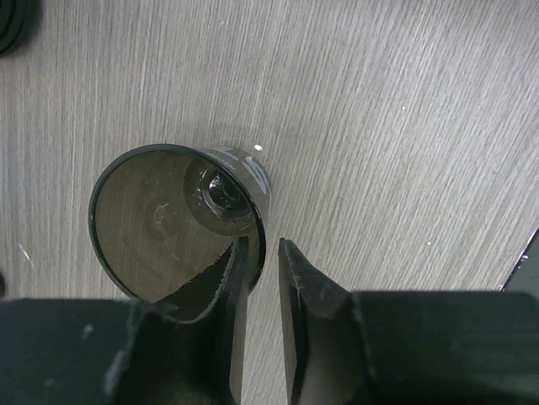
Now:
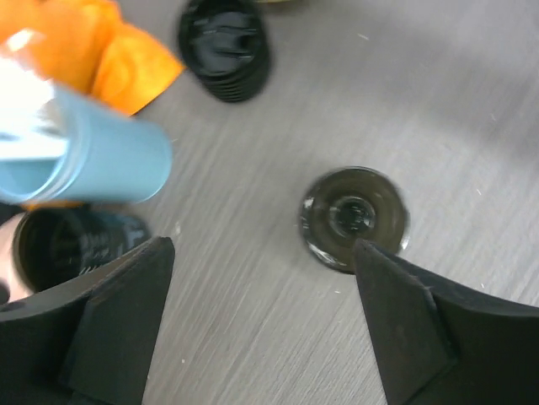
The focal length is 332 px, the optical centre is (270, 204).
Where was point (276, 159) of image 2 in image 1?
[103, 130]
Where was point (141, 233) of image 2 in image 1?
out of view
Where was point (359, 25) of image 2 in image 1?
out of view
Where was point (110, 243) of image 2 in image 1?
out of view
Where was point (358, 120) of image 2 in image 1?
[194, 34]
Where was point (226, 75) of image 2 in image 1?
out of view
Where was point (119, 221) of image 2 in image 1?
out of view
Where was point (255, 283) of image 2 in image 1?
hidden
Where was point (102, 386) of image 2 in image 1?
on the gripper
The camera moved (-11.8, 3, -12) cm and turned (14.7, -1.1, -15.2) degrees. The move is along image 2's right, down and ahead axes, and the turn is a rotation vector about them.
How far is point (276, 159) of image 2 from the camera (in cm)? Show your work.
Same point in image 1: (103, 130)
Lens distortion: small
Without the rotation = (103, 130) rotated by (-14.7, 1.1, 15.2) degrees = (130, 177)
Disparity in x = 130 - 276 = -146 px
Pixels from centre = 130 - 270 = -140 px
Depth = (focal length * move right - pixels from centre * move ahead) / disparity = (332 * (-11.8) - (-140) * (-12)) / (-146) = (-3917.6 - 1680) / (-146) = -5597.6 / (-146) = 38.3 cm
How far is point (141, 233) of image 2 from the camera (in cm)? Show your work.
Same point in image 1: out of view, so can't triangulate
Depth ≈ 39.5 cm
